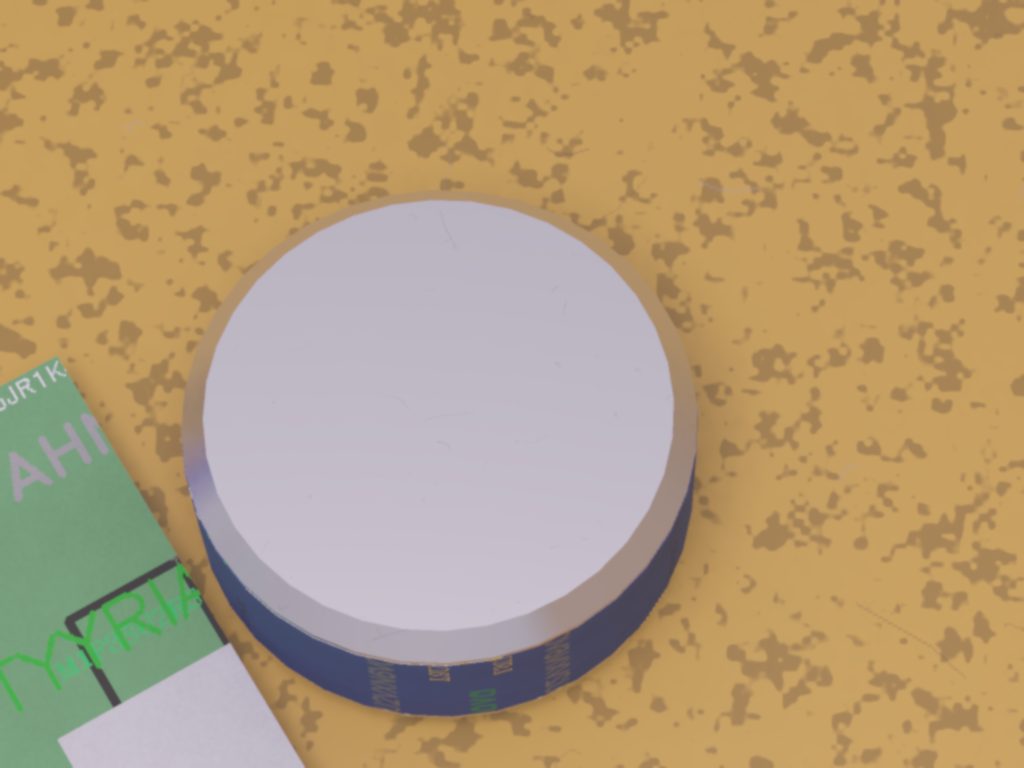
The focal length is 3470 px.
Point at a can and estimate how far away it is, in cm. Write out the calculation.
Position in the image: (441, 452)
Edge pixels: (430, 716), (446, 191)
Span in the image = √((446 − 430)² + (716 − 191)²) = 525 px
Physical span ≈ 8.8 cm
Depth = focal length × physical span ÷ span in the image = 3470 × 8.8 ÷ 525 = 58.2 cm
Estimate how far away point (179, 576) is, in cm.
58.3
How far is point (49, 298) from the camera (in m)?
0.616
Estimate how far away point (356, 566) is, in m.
0.556
